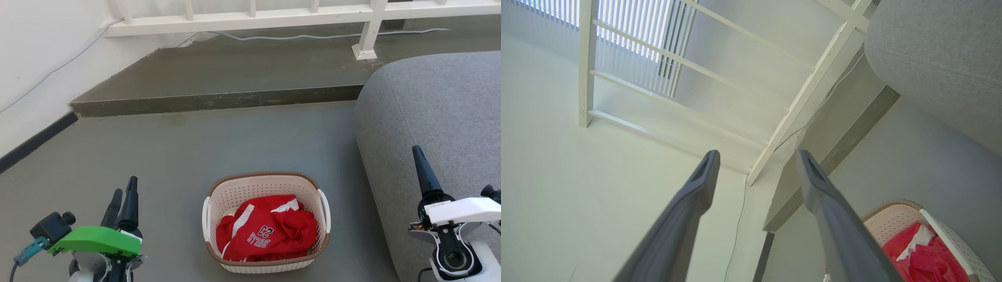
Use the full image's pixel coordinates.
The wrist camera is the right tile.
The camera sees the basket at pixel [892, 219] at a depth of 40cm.
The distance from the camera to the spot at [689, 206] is 7cm.
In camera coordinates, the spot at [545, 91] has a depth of 85cm.
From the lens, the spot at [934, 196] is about 42cm away.
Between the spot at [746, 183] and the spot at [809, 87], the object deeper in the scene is the spot at [746, 183].
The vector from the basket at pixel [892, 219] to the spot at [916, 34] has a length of 36cm.
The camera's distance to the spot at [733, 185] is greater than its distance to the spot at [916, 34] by 76cm.
